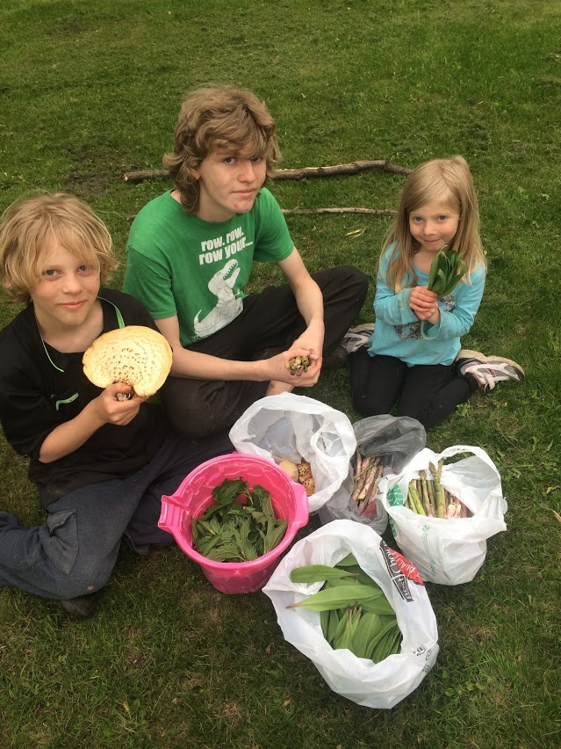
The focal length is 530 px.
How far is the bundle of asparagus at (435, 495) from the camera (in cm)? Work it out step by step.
Edge pixels: (403, 504), (464, 504)
Physical size ≈ 24.9 cm
Size in the image = 464 - 403 = 61 px
Depth = focal length * physical size / size in the image = 530 * 24.9 / 61 = 216.3 cm
